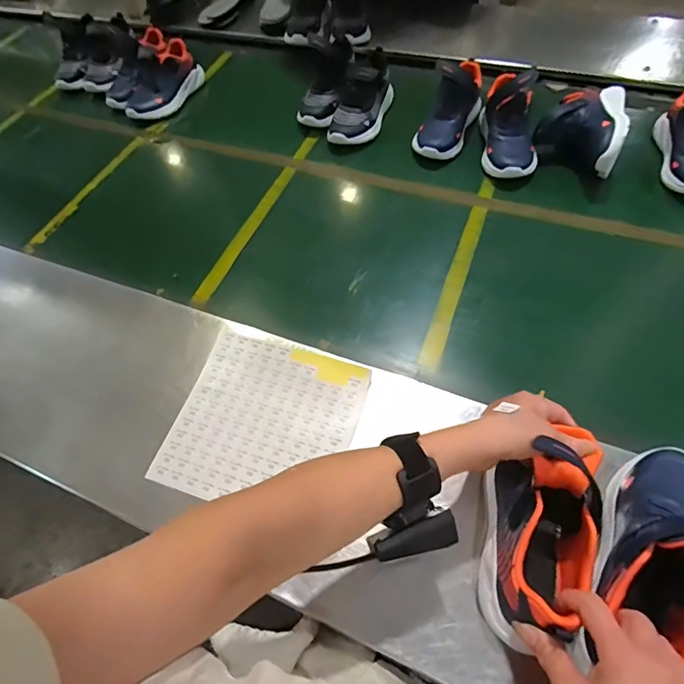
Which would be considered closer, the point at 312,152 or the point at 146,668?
the point at 146,668

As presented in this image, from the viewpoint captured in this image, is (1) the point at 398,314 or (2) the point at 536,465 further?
(1) the point at 398,314

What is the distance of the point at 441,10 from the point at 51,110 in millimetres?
896

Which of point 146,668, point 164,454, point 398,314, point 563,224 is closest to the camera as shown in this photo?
point 146,668

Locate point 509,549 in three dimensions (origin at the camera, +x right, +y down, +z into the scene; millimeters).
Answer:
(142, 176, 365)

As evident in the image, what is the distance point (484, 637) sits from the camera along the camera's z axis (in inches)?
15.04

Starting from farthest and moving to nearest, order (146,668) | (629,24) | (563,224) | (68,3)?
(629,24) > (68,3) > (563,224) > (146,668)

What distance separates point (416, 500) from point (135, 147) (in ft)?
2.794

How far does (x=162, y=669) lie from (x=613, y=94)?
2.994ft

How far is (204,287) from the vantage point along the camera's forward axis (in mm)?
649

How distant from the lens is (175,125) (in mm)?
911

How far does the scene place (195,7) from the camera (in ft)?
3.338

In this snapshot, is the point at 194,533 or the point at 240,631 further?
the point at 240,631

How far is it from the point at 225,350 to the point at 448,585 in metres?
0.362

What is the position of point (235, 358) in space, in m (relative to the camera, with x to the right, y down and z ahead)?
(-0.135, 0.021, 0.545)

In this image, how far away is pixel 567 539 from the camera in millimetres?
403

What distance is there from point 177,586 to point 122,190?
797 mm

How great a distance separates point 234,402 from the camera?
0.519 m

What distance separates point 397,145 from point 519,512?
2.377 ft

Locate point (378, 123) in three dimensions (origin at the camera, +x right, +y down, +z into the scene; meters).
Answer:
(0.067, -0.403, 0.794)

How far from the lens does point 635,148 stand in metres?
0.711

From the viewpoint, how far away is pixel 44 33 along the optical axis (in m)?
1.205

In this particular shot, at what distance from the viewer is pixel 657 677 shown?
267mm
